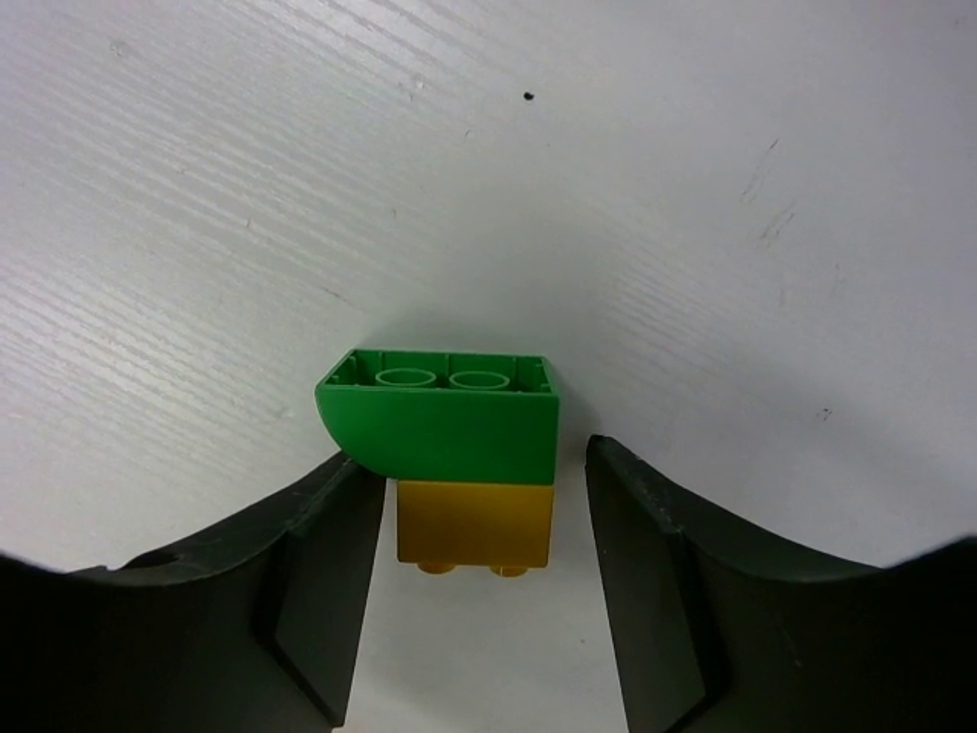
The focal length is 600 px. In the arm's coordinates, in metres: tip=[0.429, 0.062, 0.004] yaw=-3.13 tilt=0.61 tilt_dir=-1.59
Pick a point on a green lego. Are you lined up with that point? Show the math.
Green lego: at (422, 416)
Spot straight below the gripper: (483, 448)
Offset right in the picture: about -0.012 m
Offset up in the picture: about 0.019 m
Picture right, in the arm's axes = (cos(yaw), sin(yaw)) = (cos(-3.13), sin(-3.13)) = (-1.000, -0.012)
Picture up, in the arm's axes = (-sin(yaw), cos(yaw)) = (0.012, -1.000)
Move = offset right * picture right + offset up * picture up = -0.012 * (-1.000, -0.012) + 0.019 * (0.012, -1.000) = (0.012, -0.019) m
New position = tip + move = (0.429, 0.062) + (0.012, -0.019) = (0.441, 0.043) m
Length of the move = sqrt(0.012^2 + (-0.019)^2) = 0.022 m
Lined up (within 0.02 m)? 0.022 >= 0.02, so no
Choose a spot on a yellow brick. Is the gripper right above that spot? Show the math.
Yellow brick: at (493, 526)
Spot straight below the gripper: (483, 448)
Offset right in the picture: about 0.002 m
Offset up in the picture: about -0.005 m
Picture right, in the arm's axes = (cos(yaw), sin(yaw)) = (cos(-3.13), sin(-3.13)) = (-1.000, -0.012)
Picture up, in the arm's axes = (-sin(yaw), cos(yaw)) = (0.012, -1.000)
Move = offset right * picture right + offset up * picture up = 0.002 * (-1.000, -0.012) + (-0.005) * (0.012, -1.000) = (-0.002, 0.005) m
New position = tip + move = (0.429, 0.062) + (-0.002, 0.005) = (0.427, 0.067) m
Length of the move = sqrt((-0.002)^2 + 0.005^2) = 0.005 m
Lined up (within 0.02 m)? 0.005 < 0.02, so yes
